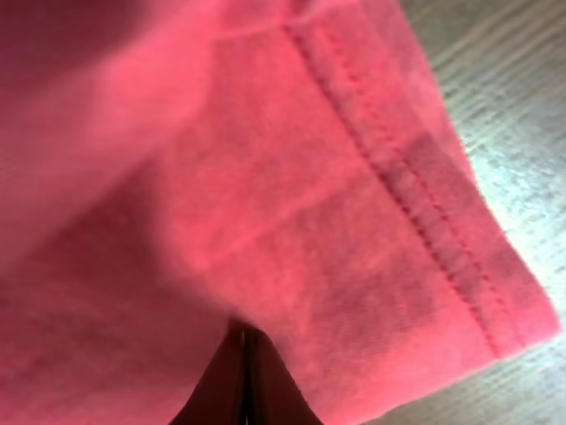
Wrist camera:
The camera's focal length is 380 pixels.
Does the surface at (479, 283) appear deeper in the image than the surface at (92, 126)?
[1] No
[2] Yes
[2] Yes

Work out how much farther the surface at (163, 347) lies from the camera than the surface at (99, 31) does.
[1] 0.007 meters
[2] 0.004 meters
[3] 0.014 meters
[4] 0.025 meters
[4] 0.025 meters

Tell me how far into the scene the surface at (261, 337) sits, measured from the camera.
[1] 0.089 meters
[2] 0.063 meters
[1] 0.089 meters

